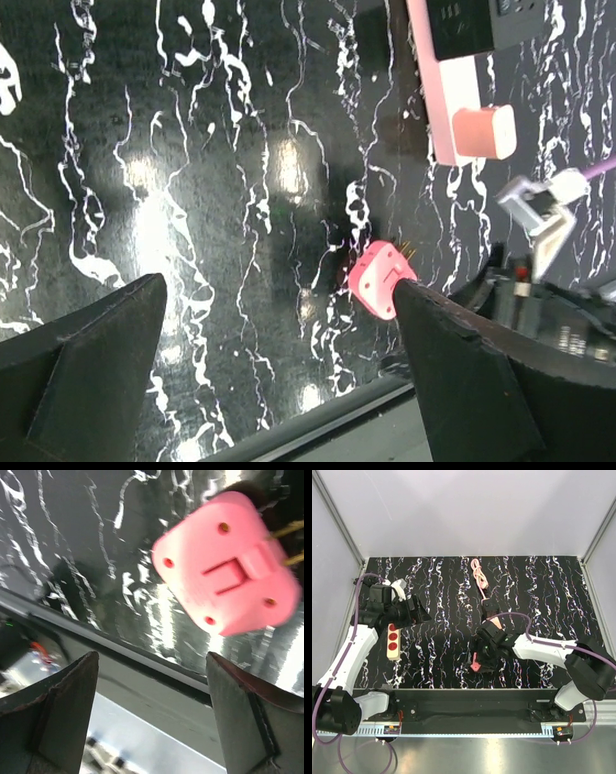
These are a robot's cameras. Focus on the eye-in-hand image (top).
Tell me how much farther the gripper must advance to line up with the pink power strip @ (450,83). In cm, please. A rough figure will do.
Roughly 26 cm
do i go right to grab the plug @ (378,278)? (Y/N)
Y
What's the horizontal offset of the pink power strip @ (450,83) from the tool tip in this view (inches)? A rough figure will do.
Right by 6 in
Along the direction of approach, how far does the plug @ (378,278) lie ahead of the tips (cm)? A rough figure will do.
Roughly 14 cm
